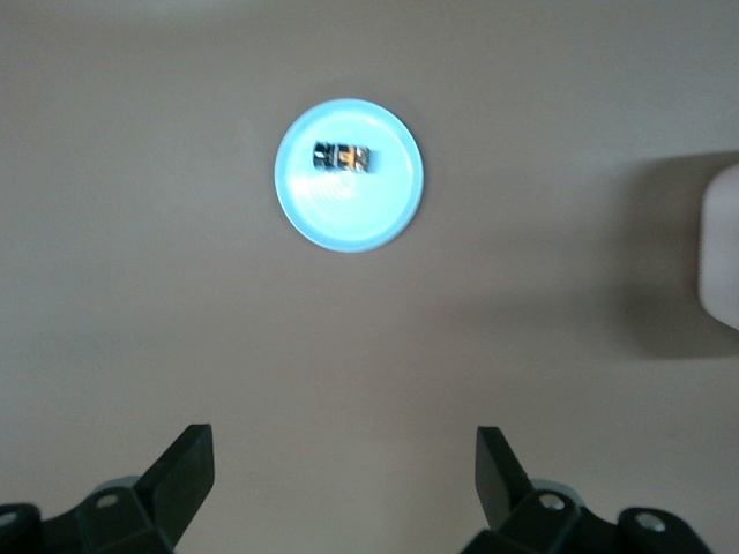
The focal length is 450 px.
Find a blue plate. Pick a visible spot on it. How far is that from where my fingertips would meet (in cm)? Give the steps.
Where the fingertips would meet: at (344, 450), depth ≈ 16.4 cm
Blue plate: at (344, 210), depth ≈ 58.0 cm
Ahead = object depth - fingertip depth = 58.0 - 16.4 = 41.6 cm
Right of the fingertips ≈ -2.6 cm
Down from the fingertips ≈ -15.4 cm
Distance = √(ahead² + right² + down²) = √(41.6² + (-2.6)² + (-15.4)²) = 44.4 cm
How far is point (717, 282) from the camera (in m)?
0.51
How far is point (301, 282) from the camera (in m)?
0.60
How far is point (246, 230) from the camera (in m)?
0.60
